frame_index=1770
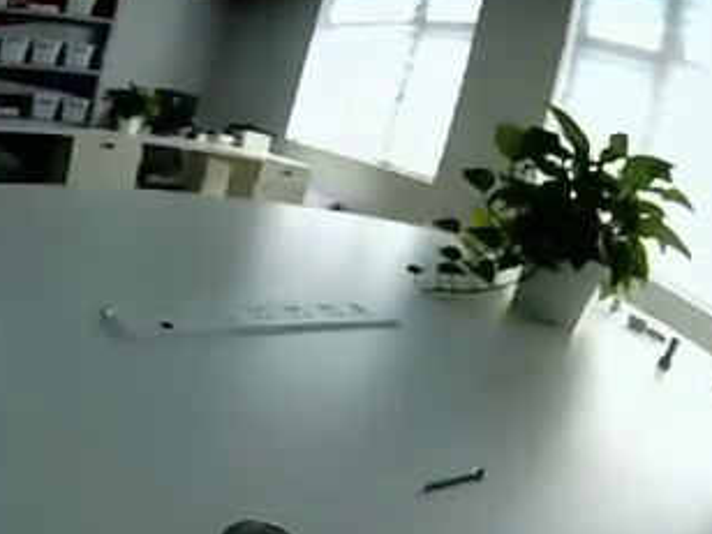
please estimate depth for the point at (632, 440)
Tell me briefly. Approximately 42.7 cm.
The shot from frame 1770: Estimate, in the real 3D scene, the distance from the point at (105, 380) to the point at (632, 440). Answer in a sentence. It's about 48.2 cm.
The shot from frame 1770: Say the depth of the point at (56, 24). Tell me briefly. 392.5 cm.
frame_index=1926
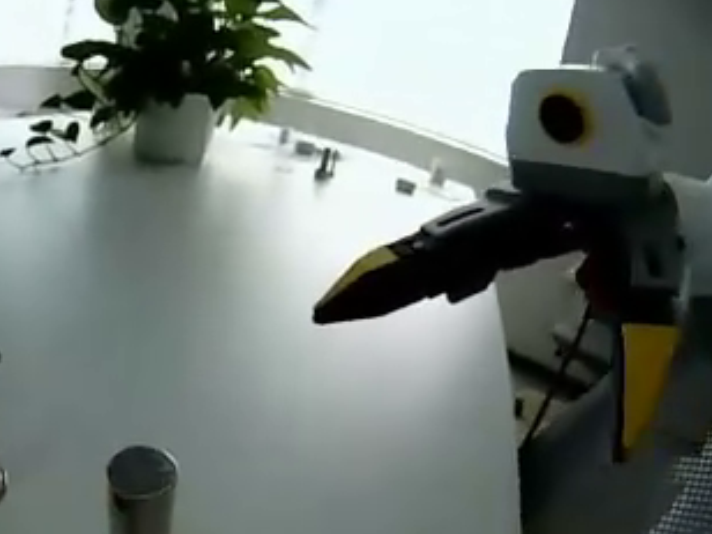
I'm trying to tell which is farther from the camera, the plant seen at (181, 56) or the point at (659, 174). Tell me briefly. The plant seen at (181, 56).
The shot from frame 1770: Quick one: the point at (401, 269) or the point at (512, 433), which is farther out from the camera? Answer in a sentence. The point at (401, 269), it's more distant.
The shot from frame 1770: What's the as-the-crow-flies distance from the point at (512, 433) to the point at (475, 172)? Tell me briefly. 56.5 cm or so.
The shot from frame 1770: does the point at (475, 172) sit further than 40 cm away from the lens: yes
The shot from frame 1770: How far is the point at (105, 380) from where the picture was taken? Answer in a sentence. It's 25.0 cm away.
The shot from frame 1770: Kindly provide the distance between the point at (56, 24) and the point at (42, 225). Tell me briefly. 497.5 cm or so.
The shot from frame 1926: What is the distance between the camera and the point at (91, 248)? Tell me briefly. Around 38.7 cm.
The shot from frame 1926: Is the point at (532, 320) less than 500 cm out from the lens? yes
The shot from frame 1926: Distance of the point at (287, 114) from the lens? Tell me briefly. Looks like 245.5 cm.
